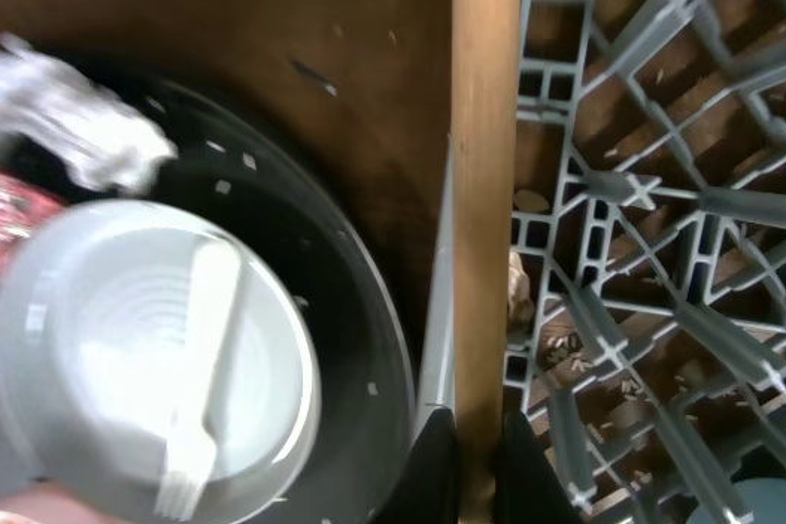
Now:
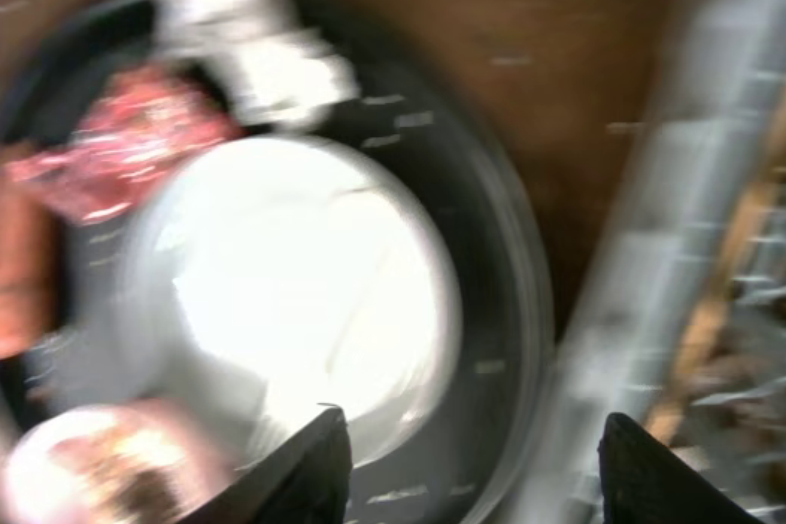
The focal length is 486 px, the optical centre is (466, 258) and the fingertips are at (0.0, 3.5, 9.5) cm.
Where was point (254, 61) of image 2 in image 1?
[76, 126]
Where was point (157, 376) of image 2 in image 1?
[45, 460]
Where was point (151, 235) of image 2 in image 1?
out of view
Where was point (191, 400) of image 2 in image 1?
[89, 475]
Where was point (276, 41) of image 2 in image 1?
[93, 103]
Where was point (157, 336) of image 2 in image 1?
[30, 425]
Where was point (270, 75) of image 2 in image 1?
[97, 137]
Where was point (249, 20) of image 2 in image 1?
[60, 86]
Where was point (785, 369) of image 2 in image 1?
[647, 343]
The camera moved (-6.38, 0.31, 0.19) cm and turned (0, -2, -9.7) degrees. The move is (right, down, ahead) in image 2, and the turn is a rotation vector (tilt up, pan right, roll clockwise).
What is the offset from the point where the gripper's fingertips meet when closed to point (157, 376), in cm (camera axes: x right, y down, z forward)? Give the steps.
Same point in image 1: (45, 460)
Lens distortion: small
Without the rotation = (45, 460) rotated by (0, 2, 9.7) degrees = (47, 384)
Parallax in x = 47 − 157 = -110 px
Pixels from centre = 47 − 466 = -419 px
Depth = (focal length × move right − pixels from centre × move ahead) / parallax = (486 × (-6.38) − (-419) × 0.19) / (-110) = (-3100.68 − (-79.61)) / (-110) = -3021.07 / (-110) = 27.5 cm
Right of the camera ≈ -17.7 cm
Down from the camera ≈ 6.8 cm
From the fingertips = (right, down, depth) − fingertips = (-17.7, 6.8, 27.5) − (0.0, 3.5, 9.5) = (-17.7, 3.3, 18.0) cm
Would closing now pinch that exact spot? no
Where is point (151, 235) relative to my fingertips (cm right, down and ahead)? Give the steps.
Same point in image 1: out of view, so can't triangulate
Depth by eye ≈ 27.3 cm
Right of the camera ≈ -17.9 cm
Down from the camera ≈ -1.3 cm
From the fingertips = (right, down, depth) − fingertips = (-17.9, -1.3, 27.3) − (0.0, 3.5, 9.5) = (-17.9, -4.8, 17.8) cm
Would closing now pinch that exact spot? no
